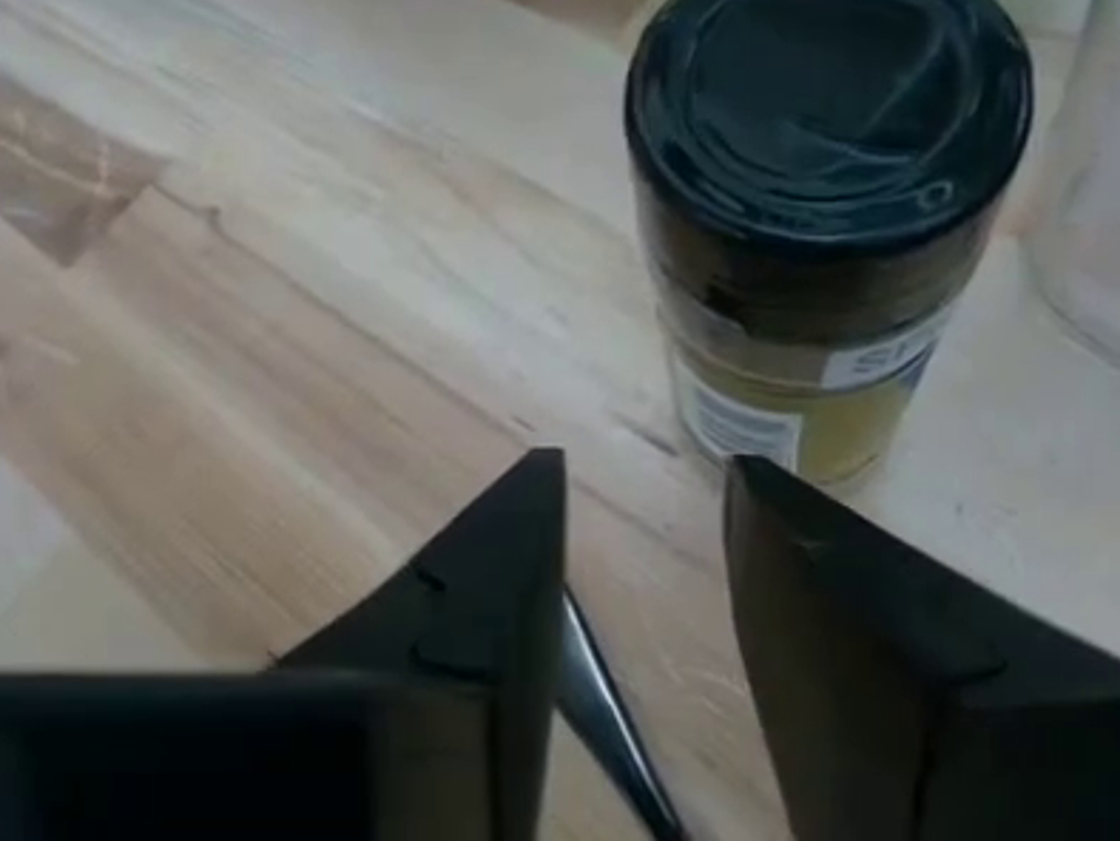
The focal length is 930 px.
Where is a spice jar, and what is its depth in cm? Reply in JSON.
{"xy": [831, 61], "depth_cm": 10.5}
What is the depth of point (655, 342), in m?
0.207
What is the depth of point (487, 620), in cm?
6.5
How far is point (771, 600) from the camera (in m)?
0.085
